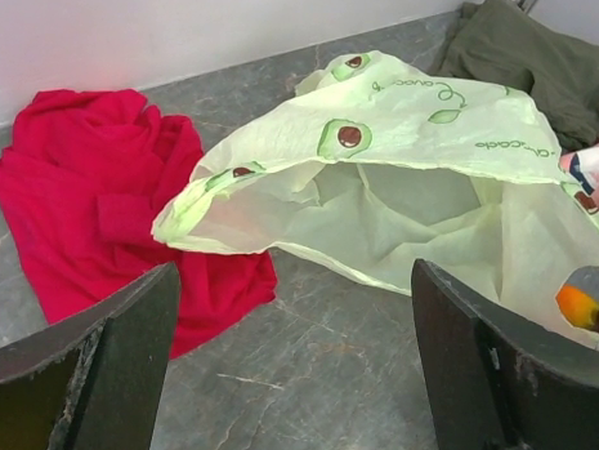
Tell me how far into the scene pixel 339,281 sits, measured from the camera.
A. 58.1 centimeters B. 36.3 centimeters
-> A.
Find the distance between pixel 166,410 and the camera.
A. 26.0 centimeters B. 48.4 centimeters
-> B.
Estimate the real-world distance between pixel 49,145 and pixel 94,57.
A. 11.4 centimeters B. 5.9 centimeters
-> A.
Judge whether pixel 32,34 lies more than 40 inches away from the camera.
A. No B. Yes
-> A.
